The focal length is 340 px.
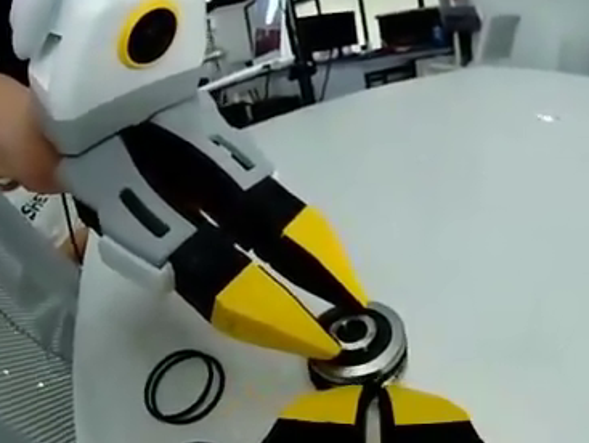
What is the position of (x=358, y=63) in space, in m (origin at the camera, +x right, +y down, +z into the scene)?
(0.359, -0.980, 1.912)

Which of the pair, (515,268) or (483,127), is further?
(483,127)

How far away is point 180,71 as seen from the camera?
0.388 feet

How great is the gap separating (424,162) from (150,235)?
271 millimetres

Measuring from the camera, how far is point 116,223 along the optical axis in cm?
11.0

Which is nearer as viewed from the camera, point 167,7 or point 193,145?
point 167,7

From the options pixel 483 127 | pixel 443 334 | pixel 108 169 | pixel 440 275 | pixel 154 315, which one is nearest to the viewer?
pixel 108 169

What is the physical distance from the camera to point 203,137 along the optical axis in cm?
14.6

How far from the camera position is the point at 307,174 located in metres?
0.351

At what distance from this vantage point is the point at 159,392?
15.0cm

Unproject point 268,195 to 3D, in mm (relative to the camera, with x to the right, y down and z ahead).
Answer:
(-11, -11, 144)

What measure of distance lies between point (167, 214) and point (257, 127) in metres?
0.544

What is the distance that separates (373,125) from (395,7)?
3.549 meters

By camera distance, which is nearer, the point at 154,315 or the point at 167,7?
the point at 167,7

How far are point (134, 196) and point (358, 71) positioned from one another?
6.857 ft

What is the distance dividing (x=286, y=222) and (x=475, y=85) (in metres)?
0.681

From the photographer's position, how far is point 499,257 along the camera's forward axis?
16.8cm

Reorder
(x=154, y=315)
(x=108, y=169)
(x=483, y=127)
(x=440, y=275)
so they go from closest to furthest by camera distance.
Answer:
(x=108, y=169)
(x=440, y=275)
(x=154, y=315)
(x=483, y=127)

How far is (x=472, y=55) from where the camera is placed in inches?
81.47

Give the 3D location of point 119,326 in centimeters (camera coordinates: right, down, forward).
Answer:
(-12.4, 7.0, 20.5)

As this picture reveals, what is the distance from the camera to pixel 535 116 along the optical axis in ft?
1.231

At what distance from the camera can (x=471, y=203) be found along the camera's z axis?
8.91 inches

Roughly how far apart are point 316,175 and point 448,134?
0.576ft
